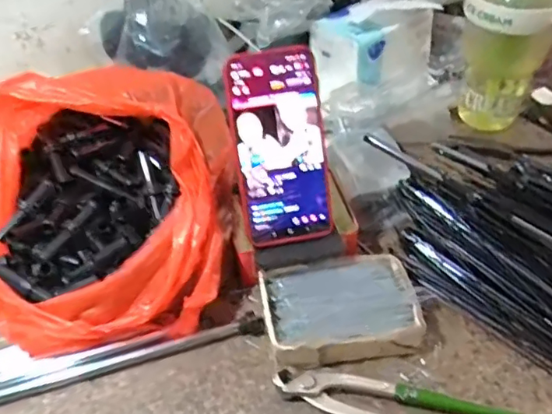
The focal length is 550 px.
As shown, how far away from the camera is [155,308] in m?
0.45

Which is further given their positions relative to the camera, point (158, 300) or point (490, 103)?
point (490, 103)

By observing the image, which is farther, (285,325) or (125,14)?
(125,14)

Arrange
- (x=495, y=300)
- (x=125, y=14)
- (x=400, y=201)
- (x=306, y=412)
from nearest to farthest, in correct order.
(x=306, y=412)
(x=495, y=300)
(x=400, y=201)
(x=125, y=14)

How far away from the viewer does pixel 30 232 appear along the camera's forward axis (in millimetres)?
491

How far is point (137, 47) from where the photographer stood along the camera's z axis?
65.0 cm

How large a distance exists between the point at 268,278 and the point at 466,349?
0.18m

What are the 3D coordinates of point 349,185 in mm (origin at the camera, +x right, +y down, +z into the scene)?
(77, -23, 583)

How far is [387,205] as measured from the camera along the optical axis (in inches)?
22.37

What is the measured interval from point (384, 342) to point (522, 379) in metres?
0.12

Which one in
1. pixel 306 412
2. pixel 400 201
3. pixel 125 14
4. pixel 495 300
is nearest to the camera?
pixel 306 412

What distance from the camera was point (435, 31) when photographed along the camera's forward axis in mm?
784

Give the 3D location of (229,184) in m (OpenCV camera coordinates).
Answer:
(-0.045, -0.021, 0.523)

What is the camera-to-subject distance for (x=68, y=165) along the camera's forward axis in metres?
0.54

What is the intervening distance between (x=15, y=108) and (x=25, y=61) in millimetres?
218

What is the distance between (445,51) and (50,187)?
577 mm

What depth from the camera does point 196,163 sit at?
494 millimetres

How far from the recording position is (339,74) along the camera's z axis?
718 millimetres

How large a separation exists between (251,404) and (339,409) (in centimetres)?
7.0

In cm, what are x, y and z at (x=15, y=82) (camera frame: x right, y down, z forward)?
(-24.8, -11.8, 51.1)

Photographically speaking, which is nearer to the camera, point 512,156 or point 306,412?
point 306,412

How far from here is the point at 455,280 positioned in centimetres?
51.6

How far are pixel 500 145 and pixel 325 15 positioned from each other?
0.28m
